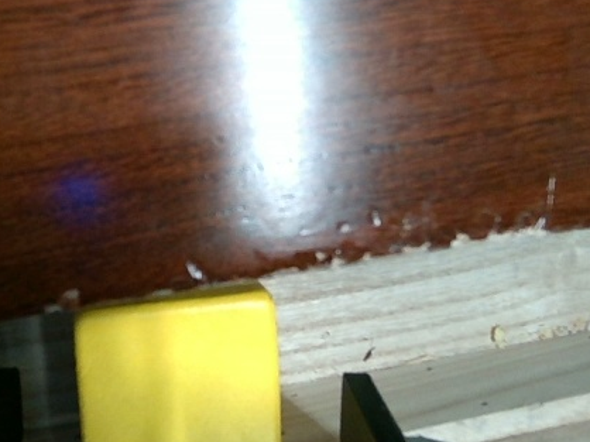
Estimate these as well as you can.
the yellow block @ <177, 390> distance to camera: 134 mm
